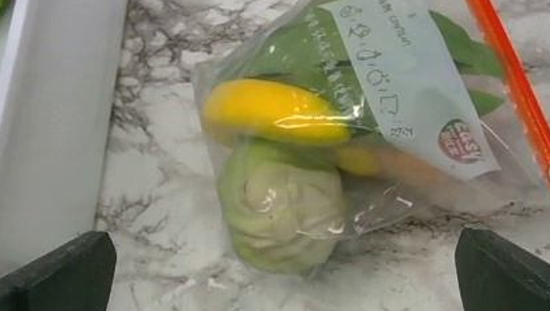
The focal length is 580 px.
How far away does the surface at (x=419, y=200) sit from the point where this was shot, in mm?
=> around 384mm
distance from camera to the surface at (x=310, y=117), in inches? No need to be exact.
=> around 13in
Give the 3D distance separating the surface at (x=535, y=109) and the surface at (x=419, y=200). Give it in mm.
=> around 110mm
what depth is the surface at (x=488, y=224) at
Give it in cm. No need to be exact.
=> around 39cm
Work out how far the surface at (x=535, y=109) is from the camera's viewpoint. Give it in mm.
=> around 298mm
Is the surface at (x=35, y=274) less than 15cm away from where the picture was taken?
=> yes
